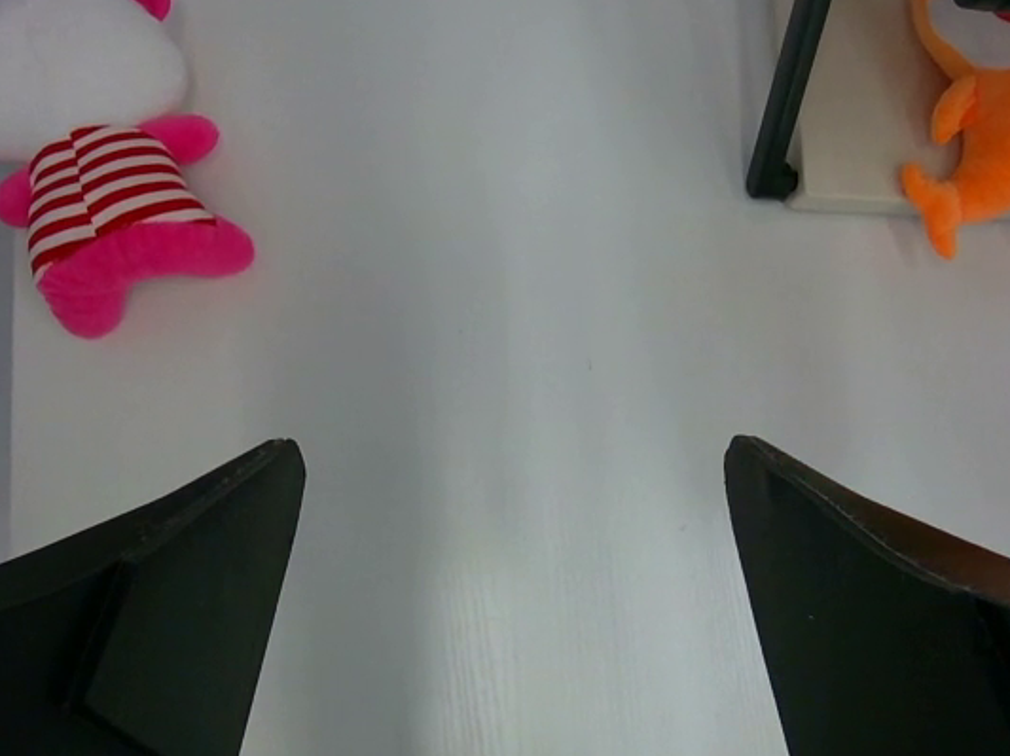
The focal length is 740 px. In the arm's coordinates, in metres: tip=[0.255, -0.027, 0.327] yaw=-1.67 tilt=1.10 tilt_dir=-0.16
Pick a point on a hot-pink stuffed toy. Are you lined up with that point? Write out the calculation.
Hot-pink stuffed toy: pixel (61, 78)
Going straight down, the gripper lands at: (457, 507)
Offset right in the picture ≈ -0.219 m
Offset up in the picture ≈ 0.221 m
Picture right, in the arm's axes = (cos(yaw), sin(yaw)) = (cos(-1.67), sin(-1.67)) = (-0.099, -0.995)
Picture up, in the arm's axes = (-sin(yaw), cos(yaw)) = (0.995, -0.099)
Move = offset right × picture right + offset up × picture up = -0.219 × (-0.099, -0.995) + 0.221 × (0.995, -0.099) = (0.242, 0.196) m
Target = tip + move = (0.255, -0.027) + (0.242, 0.196) = (0.497, 0.169) m
Distance to move = √(0.242² + 0.196²) = 0.311 m
Lined up (within 0.02 m)? 0.311 ≥ 0.02, so no
